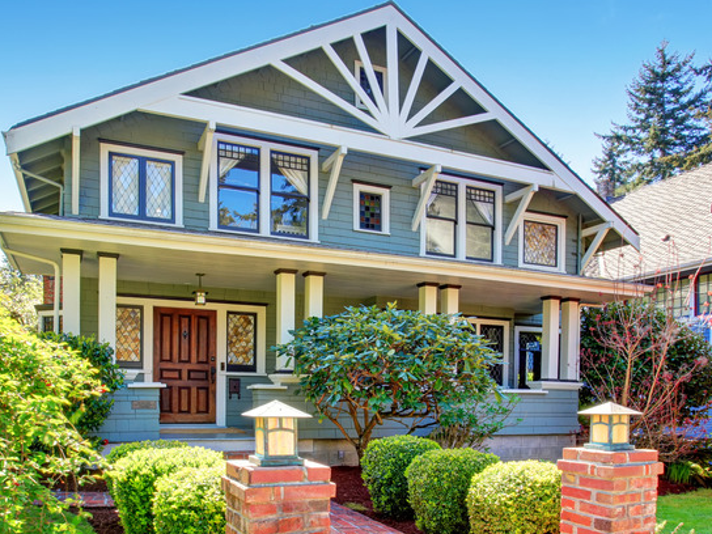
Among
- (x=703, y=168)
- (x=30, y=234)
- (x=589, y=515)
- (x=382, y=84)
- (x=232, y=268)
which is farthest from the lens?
(x=703, y=168)

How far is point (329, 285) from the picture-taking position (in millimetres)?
11165

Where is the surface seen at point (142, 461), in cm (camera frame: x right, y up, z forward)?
(-174, -158, 498)

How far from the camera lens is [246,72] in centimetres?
1004

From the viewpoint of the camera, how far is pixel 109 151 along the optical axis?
31.5ft

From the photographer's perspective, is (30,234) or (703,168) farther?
(703,168)

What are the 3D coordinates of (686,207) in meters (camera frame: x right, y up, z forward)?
(10.21, 1.84, 17.87)

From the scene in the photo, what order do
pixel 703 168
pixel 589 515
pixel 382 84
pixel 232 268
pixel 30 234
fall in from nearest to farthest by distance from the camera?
pixel 589 515 < pixel 30 234 < pixel 232 268 < pixel 382 84 < pixel 703 168

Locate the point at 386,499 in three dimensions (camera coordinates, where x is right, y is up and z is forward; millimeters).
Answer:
(330, -2448, 6303)

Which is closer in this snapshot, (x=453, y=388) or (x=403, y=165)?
(x=453, y=388)

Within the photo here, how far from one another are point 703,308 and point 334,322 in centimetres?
1068

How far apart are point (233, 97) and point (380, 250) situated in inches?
149

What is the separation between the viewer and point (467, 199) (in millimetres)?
12128

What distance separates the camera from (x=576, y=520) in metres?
3.87

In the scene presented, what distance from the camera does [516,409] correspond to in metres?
10.9

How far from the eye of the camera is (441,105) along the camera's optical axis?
12.1 meters

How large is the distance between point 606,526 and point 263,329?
342 inches

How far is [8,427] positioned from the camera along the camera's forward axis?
356cm

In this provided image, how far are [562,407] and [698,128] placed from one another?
27.1 m

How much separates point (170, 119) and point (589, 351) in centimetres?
915

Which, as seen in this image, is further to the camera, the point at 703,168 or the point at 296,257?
the point at 703,168

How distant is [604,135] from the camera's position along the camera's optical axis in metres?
35.8

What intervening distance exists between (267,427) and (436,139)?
9.69 meters
